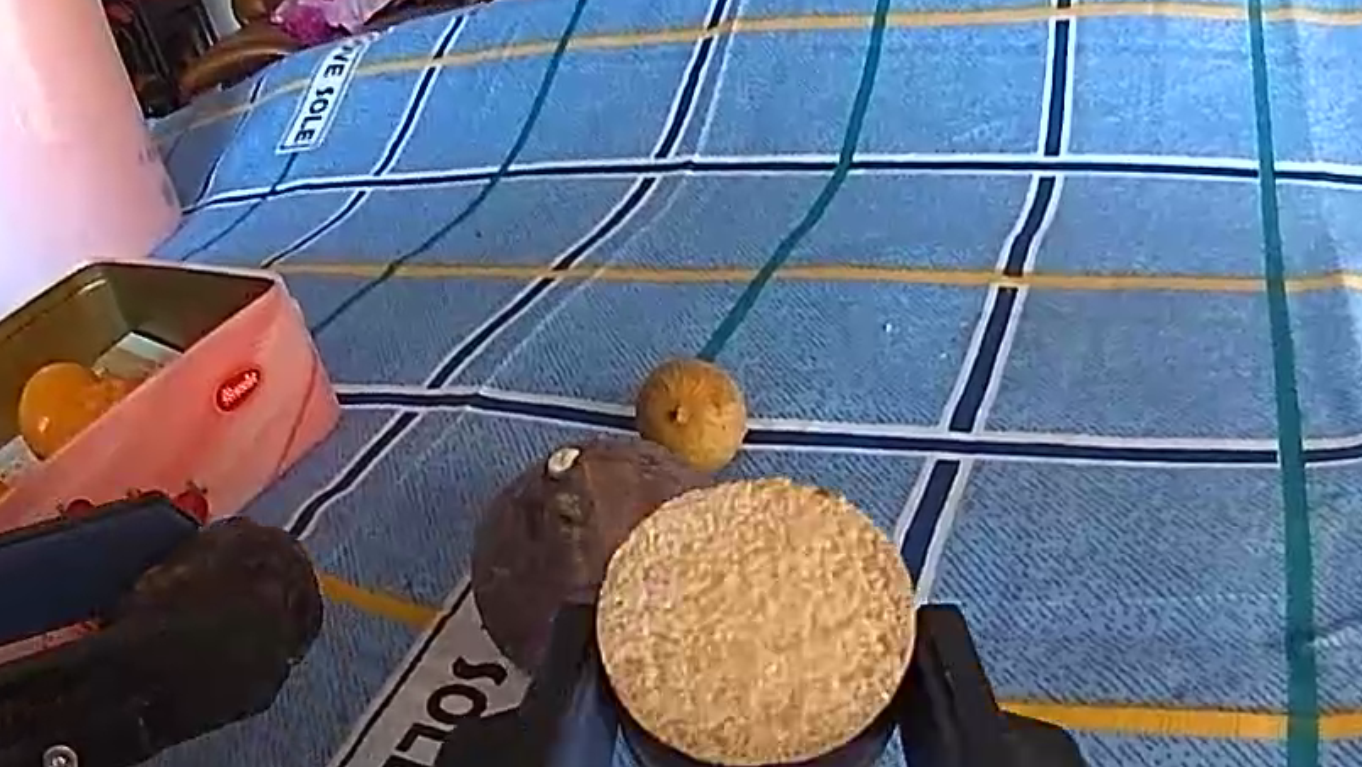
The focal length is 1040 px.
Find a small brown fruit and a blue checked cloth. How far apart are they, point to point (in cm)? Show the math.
Small brown fruit: at (696, 410), depth ≈ 23.8 cm
Blue checked cloth: at (1241, 334), depth ≈ 25.1 cm
Difference in the image plane ≈ 14.2 cm
Depth difference = 25.1 - 23.8 = 1.3 cm
Straight-line distance = √(difference in the image plane² + depth difference²) = √(14.2² + 1.3²) = 14.3 cm
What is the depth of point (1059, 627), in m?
0.186
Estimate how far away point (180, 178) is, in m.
0.558
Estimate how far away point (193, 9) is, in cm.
359.5
